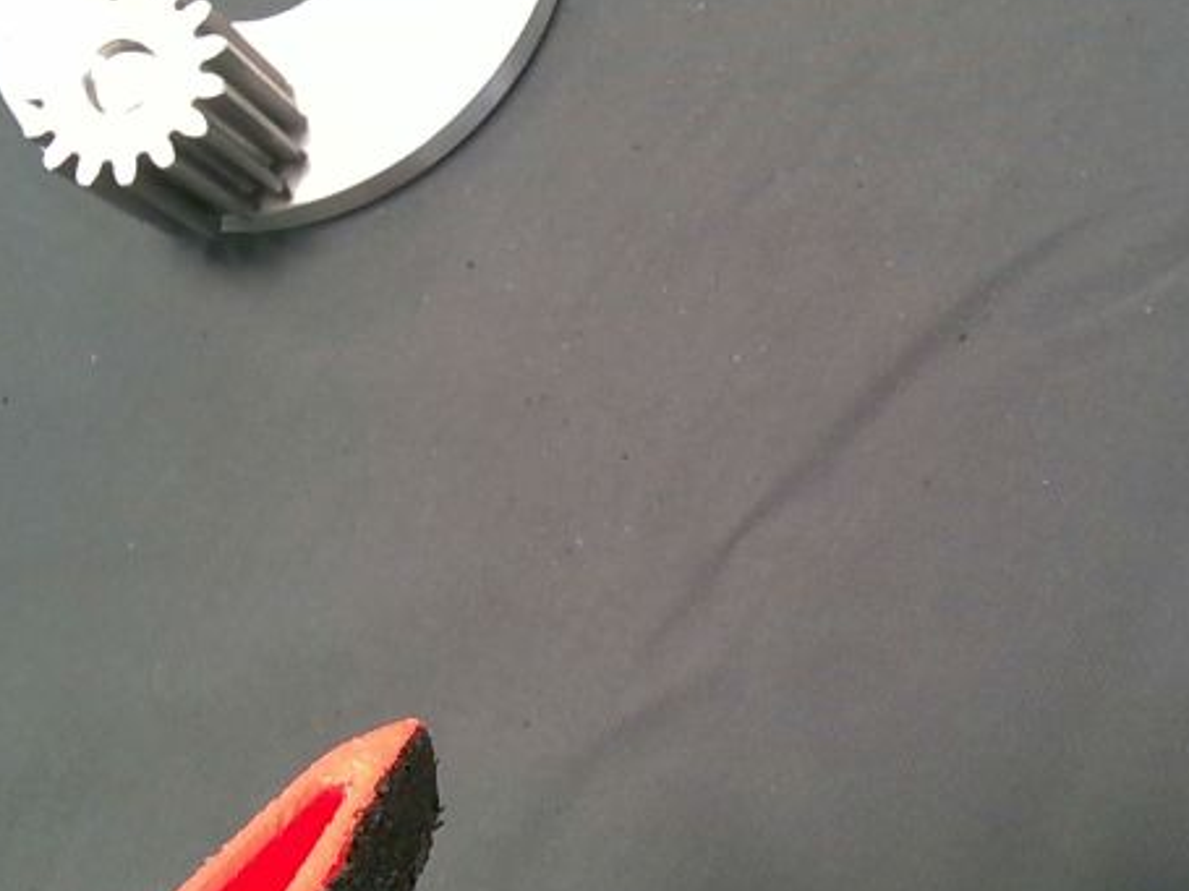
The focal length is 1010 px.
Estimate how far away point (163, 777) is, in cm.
19.5
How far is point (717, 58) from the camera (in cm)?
20.6
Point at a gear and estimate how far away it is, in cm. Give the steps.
Position in the image: (163, 116)
Opposite edges: (129, 205), (226, 20)
Apparent size = sqrt((226 - 129)^2 + (205 - 20)^2) = 209 px
True size ≈ 3.9 cm
Distance from the camera = focal length * true size / apparent size = 1010 * 3.9 / 209 = 18.8 cm
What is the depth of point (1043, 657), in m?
0.183
